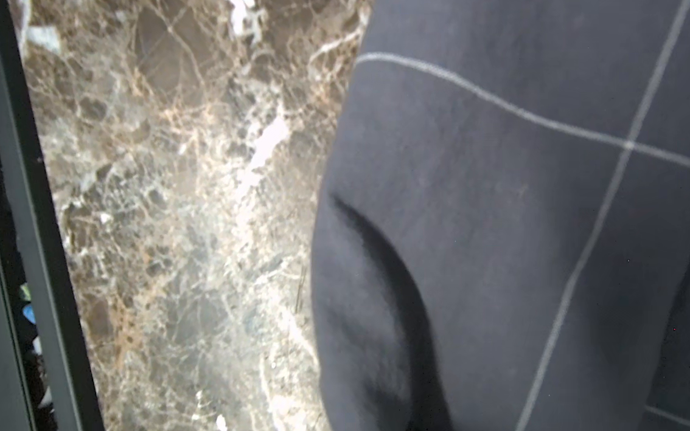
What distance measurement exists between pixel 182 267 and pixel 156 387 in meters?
0.040

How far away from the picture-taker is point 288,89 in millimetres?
147

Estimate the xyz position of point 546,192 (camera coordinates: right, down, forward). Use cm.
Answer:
(4.6, -0.5, 8.9)

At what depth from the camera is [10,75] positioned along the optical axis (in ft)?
0.540

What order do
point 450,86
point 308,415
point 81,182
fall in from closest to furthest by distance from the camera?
point 450,86 < point 308,415 < point 81,182

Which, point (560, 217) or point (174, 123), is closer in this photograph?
point (560, 217)

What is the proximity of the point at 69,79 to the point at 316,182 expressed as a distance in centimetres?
10.2

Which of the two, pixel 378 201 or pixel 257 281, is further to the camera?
pixel 257 281

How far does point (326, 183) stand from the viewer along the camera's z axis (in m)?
0.094

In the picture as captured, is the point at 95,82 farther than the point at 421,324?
Yes

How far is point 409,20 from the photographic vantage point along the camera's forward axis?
0.086 metres

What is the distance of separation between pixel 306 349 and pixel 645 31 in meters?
0.126

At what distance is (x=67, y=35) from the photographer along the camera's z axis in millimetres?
163

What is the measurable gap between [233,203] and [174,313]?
1.64 inches

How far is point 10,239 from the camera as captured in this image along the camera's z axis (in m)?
0.162

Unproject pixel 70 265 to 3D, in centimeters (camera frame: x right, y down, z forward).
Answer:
(-9.8, 1.7, 15.8)

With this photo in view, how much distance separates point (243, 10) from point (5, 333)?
0.456 ft

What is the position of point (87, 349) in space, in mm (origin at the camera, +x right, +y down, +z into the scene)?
(-91, 45, 155)

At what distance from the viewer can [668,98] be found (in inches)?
3.54

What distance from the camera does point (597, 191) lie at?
3.58 inches

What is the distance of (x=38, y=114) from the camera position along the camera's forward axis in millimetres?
163

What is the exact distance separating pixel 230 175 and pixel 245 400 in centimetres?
7.3

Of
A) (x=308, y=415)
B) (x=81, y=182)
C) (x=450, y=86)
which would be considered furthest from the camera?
(x=81, y=182)
